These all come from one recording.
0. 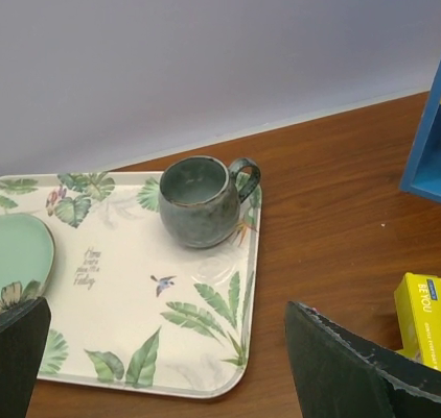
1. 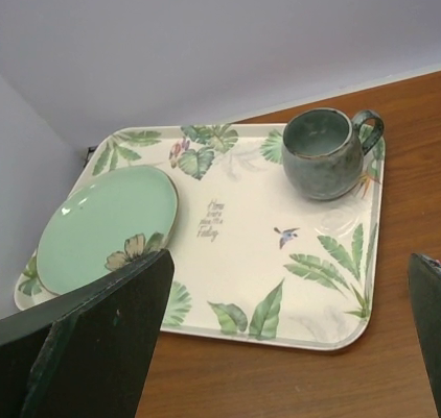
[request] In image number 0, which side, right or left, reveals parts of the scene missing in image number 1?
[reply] right
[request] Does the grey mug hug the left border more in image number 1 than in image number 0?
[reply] no
